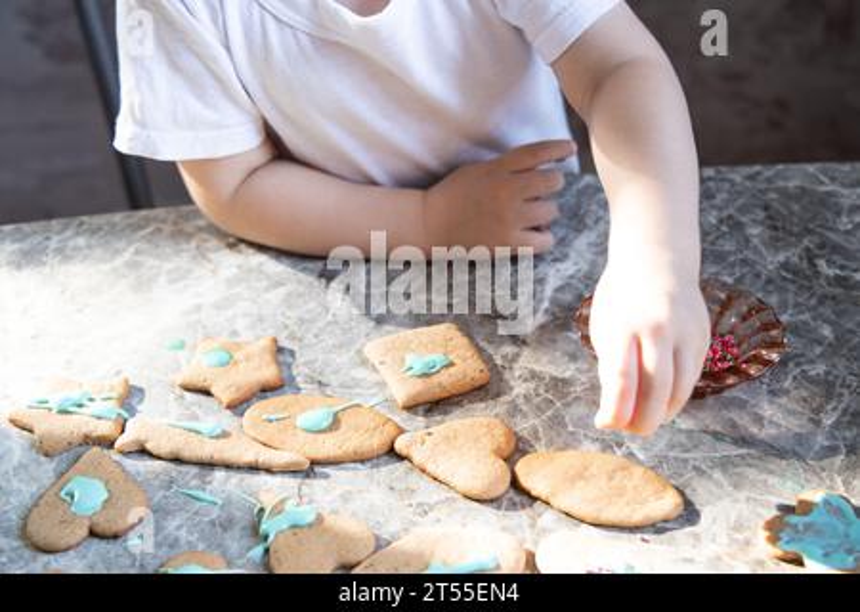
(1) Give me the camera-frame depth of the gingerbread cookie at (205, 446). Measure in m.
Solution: 0.878 m
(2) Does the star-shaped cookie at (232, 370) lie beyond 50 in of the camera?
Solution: no
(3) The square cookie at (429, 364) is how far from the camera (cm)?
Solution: 92.0 cm
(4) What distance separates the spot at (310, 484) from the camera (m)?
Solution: 0.861 m
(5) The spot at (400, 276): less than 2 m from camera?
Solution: yes
